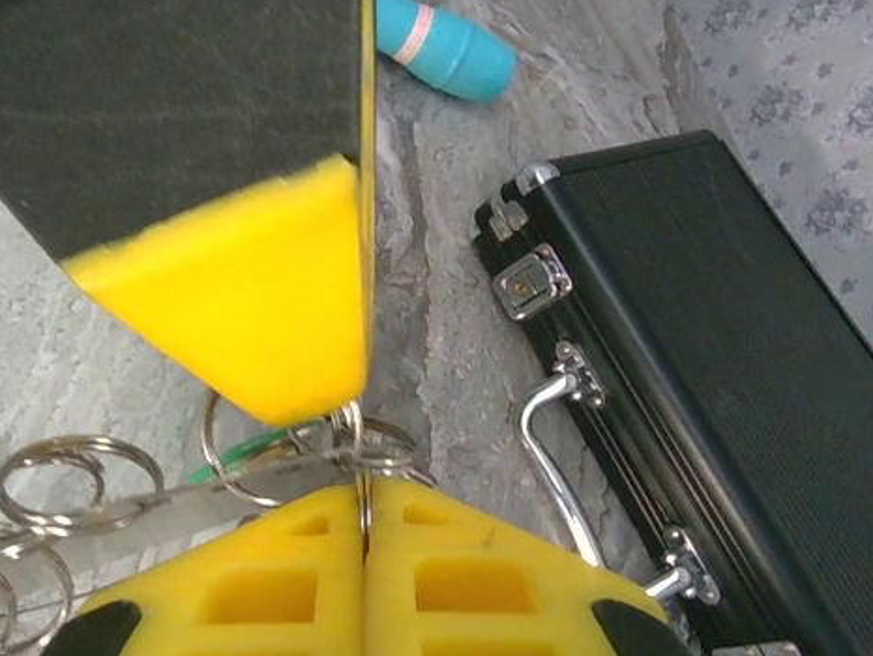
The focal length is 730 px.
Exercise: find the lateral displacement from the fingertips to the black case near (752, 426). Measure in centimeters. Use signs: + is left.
-18

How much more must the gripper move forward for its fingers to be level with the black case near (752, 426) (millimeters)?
199

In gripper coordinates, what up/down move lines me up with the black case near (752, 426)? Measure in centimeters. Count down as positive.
15

